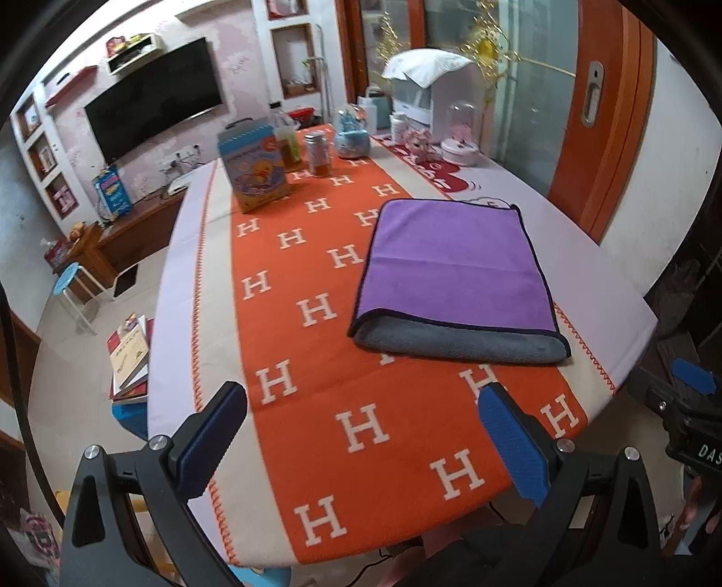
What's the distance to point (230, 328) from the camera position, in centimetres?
~37.5 cm
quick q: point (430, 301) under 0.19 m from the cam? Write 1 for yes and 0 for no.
0
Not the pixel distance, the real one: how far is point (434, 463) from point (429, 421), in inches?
~1.9 in
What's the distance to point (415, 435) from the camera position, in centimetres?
~27.0 cm
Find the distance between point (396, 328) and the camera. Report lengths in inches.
~13.1 in
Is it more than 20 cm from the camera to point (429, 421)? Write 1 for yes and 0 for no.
1
